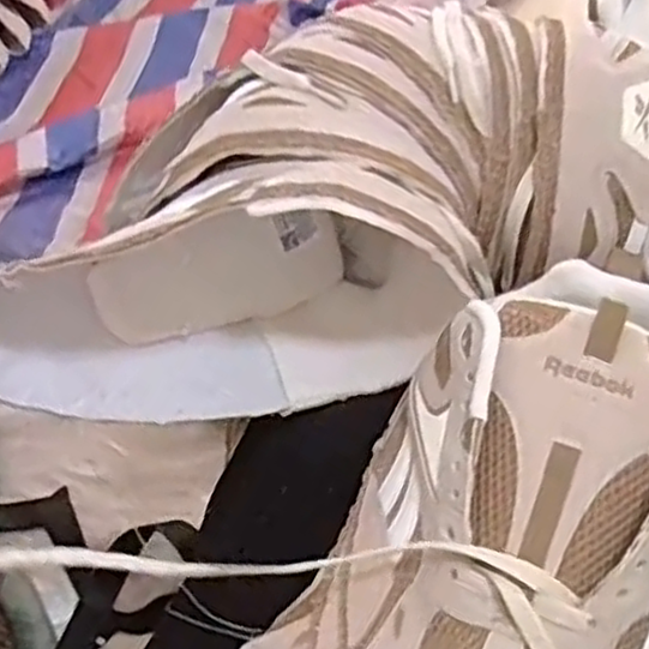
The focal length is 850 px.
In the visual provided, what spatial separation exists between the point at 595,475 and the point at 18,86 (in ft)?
4.526

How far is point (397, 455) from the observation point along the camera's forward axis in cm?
38.6

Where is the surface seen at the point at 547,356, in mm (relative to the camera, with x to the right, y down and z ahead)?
(88, 13, 336)

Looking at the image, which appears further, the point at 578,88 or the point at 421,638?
the point at 578,88

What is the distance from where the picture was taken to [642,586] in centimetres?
31.4

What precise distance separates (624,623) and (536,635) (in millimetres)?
36

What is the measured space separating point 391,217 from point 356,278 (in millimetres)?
118

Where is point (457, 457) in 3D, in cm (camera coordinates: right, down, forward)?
(5.3, 5.3, 33.7)

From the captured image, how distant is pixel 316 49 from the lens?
1.410 feet

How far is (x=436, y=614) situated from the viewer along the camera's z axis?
327 mm

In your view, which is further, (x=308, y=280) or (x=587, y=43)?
(x=308, y=280)

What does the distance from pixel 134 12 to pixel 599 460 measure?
144.8cm

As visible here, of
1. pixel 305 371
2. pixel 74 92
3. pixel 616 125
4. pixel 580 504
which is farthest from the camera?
pixel 74 92

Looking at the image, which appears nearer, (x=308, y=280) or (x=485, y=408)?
(x=485, y=408)

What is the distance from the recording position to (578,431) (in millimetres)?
327

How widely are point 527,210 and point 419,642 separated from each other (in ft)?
0.691

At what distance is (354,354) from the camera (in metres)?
0.452

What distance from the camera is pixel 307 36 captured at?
1.423ft

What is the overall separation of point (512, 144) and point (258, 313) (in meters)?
0.165

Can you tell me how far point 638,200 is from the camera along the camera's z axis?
41.4 centimetres

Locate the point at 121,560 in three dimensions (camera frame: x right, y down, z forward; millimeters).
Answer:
(-82, 96, 343)

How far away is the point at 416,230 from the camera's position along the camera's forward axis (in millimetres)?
371

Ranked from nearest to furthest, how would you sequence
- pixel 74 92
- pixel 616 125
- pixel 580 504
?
pixel 580 504, pixel 616 125, pixel 74 92
